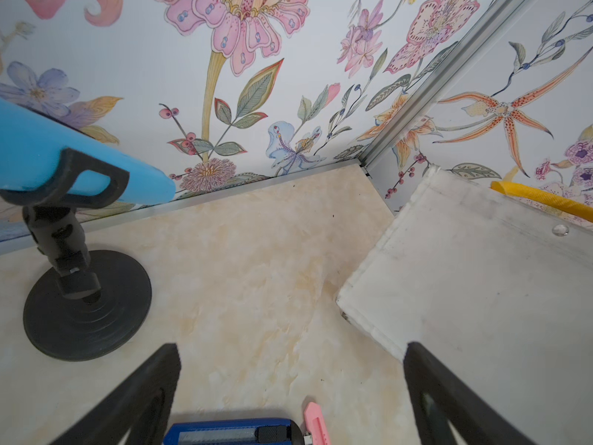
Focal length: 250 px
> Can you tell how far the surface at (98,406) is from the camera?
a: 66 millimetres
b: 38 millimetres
a: 66 millimetres
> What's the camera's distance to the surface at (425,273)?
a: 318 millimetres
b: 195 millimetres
a: 318 millimetres
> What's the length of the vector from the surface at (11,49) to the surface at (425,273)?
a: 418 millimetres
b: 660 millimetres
a: 418 millimetres
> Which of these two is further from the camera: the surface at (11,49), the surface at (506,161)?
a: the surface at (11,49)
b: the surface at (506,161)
b: the surface at (506,161)
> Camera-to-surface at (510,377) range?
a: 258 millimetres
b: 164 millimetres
a: 258 millimetres
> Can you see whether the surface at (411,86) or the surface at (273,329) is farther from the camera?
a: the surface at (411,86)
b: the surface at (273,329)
a: the surface at (411,86)
